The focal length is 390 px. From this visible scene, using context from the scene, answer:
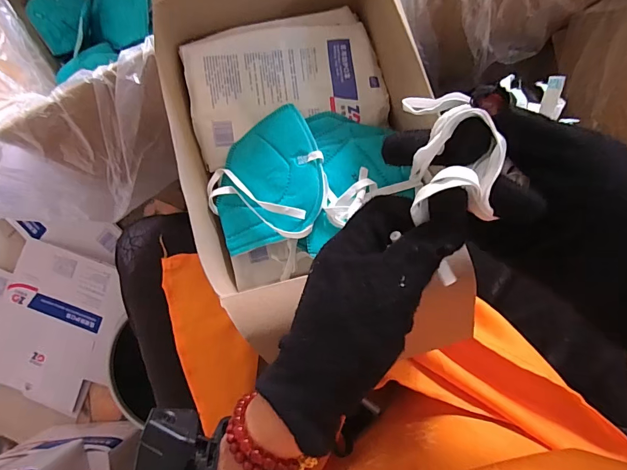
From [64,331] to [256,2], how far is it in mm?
876

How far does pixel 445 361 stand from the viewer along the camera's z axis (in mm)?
346

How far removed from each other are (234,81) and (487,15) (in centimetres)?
29.5

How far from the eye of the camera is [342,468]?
0.321 meters

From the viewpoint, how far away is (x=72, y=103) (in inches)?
16.30

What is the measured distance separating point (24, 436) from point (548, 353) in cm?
110.2

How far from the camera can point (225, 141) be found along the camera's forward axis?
367 millimetres

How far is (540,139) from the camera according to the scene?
0.204m

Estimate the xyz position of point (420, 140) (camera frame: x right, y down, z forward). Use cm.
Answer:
(6.0, -5.4, 22.2)

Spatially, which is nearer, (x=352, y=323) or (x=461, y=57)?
(x=352, y=323)

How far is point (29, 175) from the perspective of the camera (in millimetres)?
460

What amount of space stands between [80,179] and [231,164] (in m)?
0.256

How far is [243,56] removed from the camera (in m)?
0.367

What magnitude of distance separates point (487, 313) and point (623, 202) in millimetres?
182

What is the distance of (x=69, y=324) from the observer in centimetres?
88.5

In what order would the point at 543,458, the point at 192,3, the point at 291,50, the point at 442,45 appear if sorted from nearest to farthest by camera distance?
the point at 543,458
the point at 192,3
the point at 291,50
the point at 442,45

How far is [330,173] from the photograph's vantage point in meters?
0.349

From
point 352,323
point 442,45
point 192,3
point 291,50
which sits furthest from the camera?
point 442,45

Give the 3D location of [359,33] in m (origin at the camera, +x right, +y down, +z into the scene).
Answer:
(0.044, -0.197, 0.379)

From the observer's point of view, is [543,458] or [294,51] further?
[294,51]

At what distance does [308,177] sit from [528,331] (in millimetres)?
242

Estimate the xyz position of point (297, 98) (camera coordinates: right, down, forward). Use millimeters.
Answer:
(-16, -132, 372)

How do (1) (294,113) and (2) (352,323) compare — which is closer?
(2) (352,323)
